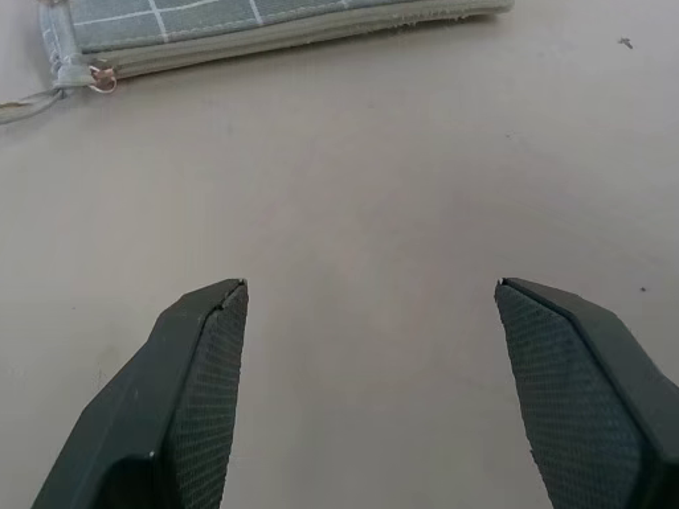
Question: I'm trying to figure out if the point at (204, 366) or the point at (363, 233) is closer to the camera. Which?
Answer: the point at (204, 366)

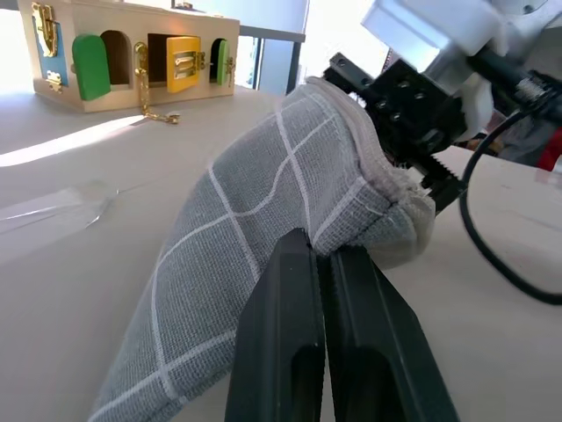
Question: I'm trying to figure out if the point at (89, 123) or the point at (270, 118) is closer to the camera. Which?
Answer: the point at (270, 118)

